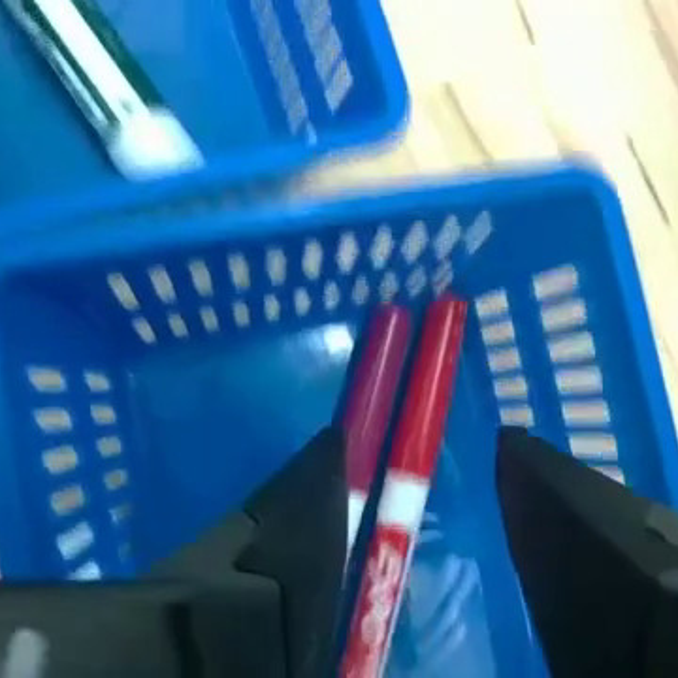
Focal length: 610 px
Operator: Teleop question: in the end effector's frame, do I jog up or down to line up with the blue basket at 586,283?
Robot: up
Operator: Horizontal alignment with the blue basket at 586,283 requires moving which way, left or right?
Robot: right
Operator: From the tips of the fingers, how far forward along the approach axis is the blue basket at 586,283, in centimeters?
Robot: approximately 2.1 cm
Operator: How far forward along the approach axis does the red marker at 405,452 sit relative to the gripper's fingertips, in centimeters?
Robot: approximately 3.3 cm
